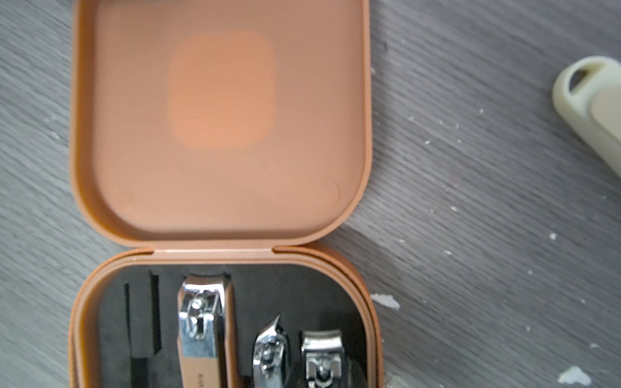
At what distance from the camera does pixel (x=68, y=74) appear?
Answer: 12.1 cm
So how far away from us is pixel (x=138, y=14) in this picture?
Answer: 11.0 cm
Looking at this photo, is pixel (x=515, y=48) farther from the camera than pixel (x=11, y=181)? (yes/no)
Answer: No
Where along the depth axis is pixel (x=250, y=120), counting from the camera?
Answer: 10.3 cm
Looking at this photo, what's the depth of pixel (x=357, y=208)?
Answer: 10.4 cm
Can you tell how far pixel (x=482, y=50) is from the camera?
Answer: 9.7 cm
